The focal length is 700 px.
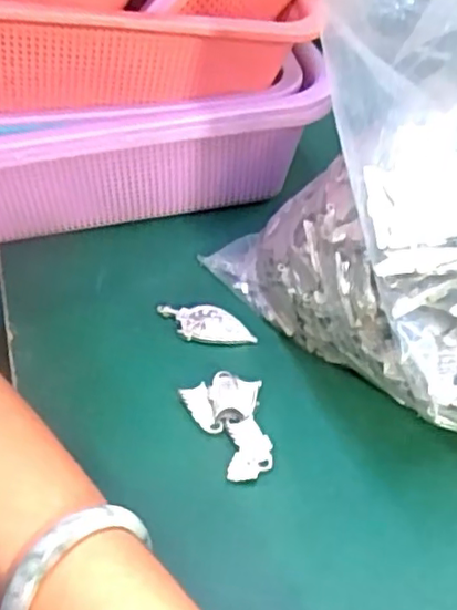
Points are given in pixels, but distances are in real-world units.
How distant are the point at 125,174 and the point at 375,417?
209 mm

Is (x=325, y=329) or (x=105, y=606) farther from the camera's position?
(x=325, y=329)

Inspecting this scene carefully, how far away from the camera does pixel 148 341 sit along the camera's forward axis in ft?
1.313

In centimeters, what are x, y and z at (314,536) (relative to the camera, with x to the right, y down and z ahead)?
(3.9, 10.3, 31.4)

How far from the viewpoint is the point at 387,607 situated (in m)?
0.290

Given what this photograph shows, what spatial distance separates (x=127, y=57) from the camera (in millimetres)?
395

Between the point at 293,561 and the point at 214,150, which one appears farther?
the point at 214,150

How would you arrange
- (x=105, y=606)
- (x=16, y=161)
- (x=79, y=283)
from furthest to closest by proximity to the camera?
(x=79, y=283), (x=16, y=161), (x=105, y=606)

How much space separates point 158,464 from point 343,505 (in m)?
0.090

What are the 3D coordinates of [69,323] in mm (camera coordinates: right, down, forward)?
(-94, 11, 412)

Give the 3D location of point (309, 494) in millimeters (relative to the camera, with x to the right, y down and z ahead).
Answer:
(38, 89, 328)

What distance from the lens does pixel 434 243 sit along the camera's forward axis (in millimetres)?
285

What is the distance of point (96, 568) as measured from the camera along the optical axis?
0.777 ft

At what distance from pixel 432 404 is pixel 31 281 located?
10.56 inches

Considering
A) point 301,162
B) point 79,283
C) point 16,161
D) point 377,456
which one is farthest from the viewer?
point 301,162

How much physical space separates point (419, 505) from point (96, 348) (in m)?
0.190

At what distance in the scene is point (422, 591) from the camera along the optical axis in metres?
0.293

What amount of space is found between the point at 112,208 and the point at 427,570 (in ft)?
0.947

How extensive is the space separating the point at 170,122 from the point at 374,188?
15.4 cm

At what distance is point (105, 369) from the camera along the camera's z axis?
38.2 centimetres

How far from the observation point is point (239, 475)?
0.332 meters

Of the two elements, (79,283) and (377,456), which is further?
(79,283)

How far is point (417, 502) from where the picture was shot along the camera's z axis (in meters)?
0.323
